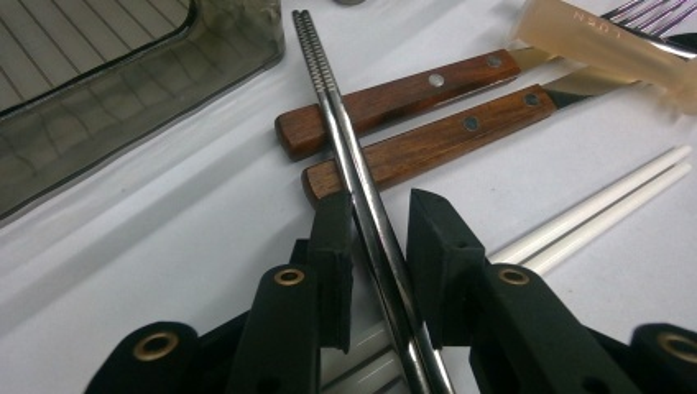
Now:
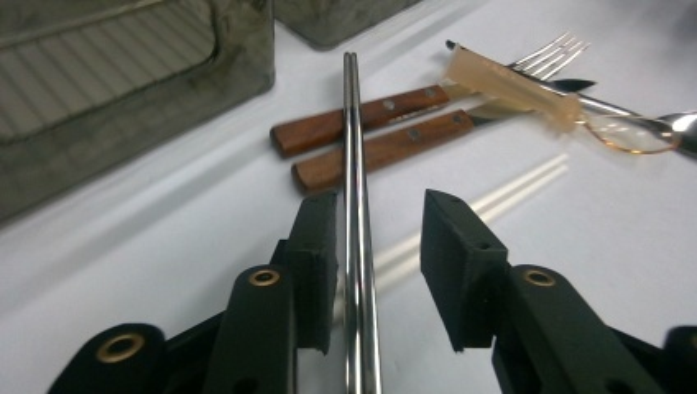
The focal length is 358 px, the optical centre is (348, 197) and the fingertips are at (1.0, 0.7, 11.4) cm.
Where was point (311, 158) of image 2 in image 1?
[328, 160]
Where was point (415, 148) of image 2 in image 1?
[471, 143]
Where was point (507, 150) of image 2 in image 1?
[600, 141]
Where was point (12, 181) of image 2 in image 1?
out of view
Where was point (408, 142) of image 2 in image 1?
[462, 134]
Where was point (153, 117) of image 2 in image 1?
[123, 105]
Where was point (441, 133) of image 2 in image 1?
[508, 120]
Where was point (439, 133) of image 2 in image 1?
[506, 120]
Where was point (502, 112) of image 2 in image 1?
[595, 86]
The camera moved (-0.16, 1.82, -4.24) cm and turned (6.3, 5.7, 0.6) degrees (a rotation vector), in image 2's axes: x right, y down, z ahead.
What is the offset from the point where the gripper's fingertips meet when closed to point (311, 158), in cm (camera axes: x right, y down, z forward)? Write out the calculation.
Same point in image 1: (328, 160)
Lens distortion: small
Corrected for the turn = (328, 160) rotated by (-6.3, -5.7, -0.6) degrees = (292, 200)
Parallax in y = 200 - 158 = 42 px
Pixels from centre = 200 - 197 = 3 px
Depth = (focal length * move down - pixels from centre * move ahead) / parallax = (358 * 1.82 - 3 * (-4.24)) / 42 = (651.56 - (-12.72)) / 42 = 664.28 / 42 = 15.8 cm
Right of the camera = (x - centre x) * depth / focal length = (311 - 348) * 15.8 / 358 = -1.6 cm
Down from the camera = (y - centre y) * depth / focal length = (158 - 197) * 15.8 / 358 = -1.7 cm
Offset = (right, down, depth) - fingertips = (-1.6, -1.7, 15.8) - (1.0, 0.7, 11.4) = (-2.6, -2.4, 4.4) cm
Would the fingertips close on that exact spot? no
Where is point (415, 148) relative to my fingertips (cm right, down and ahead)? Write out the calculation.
Same point in image 1: (471, 143)
Lens distortion: small
Corrected for the turn = (471, 143) rotated by (-6.3, -5.7, -0.6) degrees = (431, 183)
Parallax in y = 183 - 148 = 35 px
Pixels from centre = 183 - 197 = -14 px
Depth = (focal length * move down - pixels from centre * move ahead) / parallax = (358 * 1.82 - (-14) * (-4.24)) / 35 = (651.56 - 59.36) / 35 = 592.2 / 35 = 16.9 cm
Right of the camera = (x - centre x) * depth / focal length = (415 - 348) * 16.9 / 358 = 3.2 cm
Down from the camera = (y - centre y) * depth / focal length = (148 - 197) * 16.9 / 358 = -2.3 cm
Offset = (right, down, depth) - fingertips = (3.2, -2.3, 16.9) - (1.0, 0.7, 11.4) = (2.2, -3.0, 5.5) cm
Would the fingertips close on that exact spot? no
